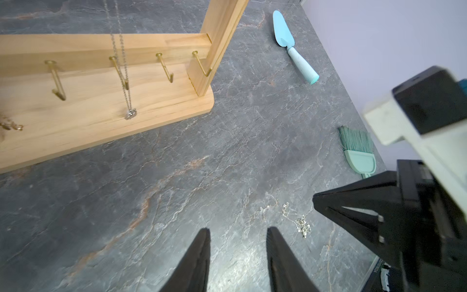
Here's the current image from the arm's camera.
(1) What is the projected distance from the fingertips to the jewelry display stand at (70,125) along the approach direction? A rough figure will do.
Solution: 10 cm
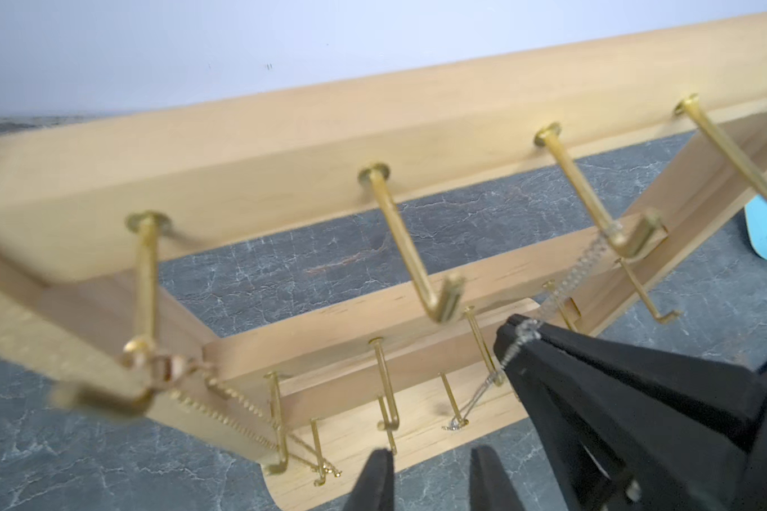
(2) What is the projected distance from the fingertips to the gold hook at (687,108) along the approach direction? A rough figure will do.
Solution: 4 cm
